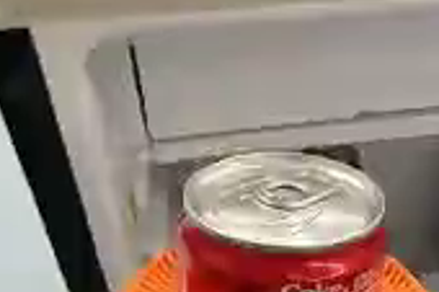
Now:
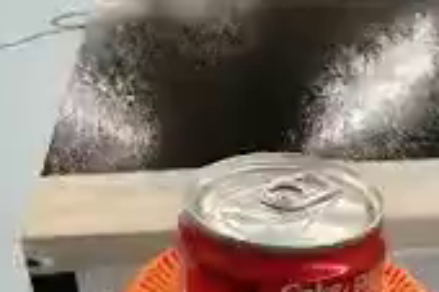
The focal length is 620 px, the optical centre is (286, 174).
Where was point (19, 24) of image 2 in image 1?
out of view
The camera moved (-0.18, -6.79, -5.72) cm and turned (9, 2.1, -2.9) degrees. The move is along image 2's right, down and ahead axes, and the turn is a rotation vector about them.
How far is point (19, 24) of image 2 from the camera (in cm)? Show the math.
In image 1: out of view, so can't triangulate
Depth by eye ≈ 268.8 cm
